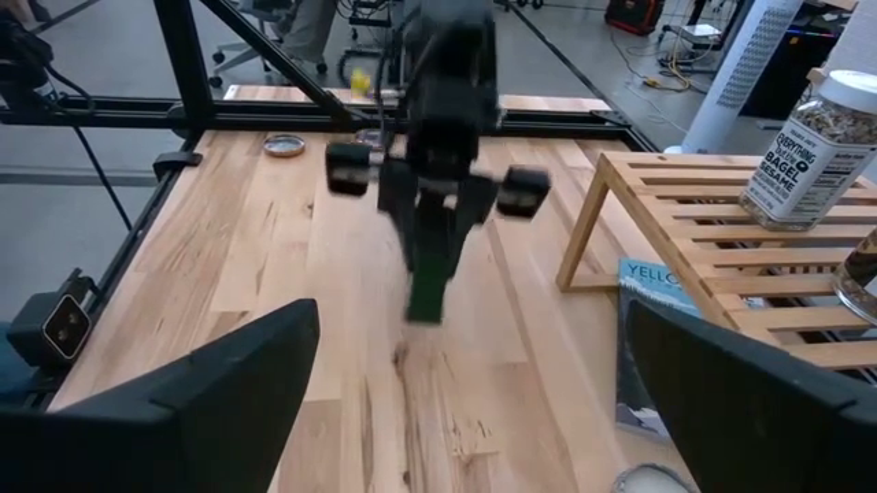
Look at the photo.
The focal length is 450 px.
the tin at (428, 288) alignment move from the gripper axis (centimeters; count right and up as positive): (-1.7, -9.3)
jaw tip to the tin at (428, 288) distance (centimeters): 22.7
